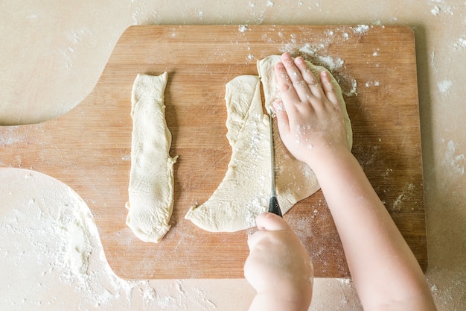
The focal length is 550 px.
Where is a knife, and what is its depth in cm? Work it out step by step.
Location: (272, 192)
Opposite edges: (270, 108), (275, 214)
Size in the image = sqrt((275 - 270)^2 + (214 - 108)^2) = 106 px
Physical size ≈ 12.4 cm
Depth = focal length * physical size / size in the image = 550 * 12.4 / 106 = 64.3 cm
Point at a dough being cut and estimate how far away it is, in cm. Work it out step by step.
Location: (254, 158)
Opposite edges: (237, 230), (278, 57)
Size in the image = sqrt((278 - 237)^2 + (230 - 57)^2) = 178 px
Physical size ≈ 23.0 cm
Depth = focal length * physical size / size in the image = 550 * 23.0 / 178 = 71.1 cm
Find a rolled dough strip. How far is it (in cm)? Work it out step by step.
Location: (149, 160)
Opposite edges: (149, 75), (149, 241)
Size in the image = 241 - 75 = 166 px
Physical size ≈ 21.4 cm
Depth = focal length * physical size / size in the image = 550 * 21.4 / 166 = 70.9 cm
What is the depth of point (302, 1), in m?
0.77
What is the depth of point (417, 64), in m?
0.75
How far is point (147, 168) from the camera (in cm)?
70.6
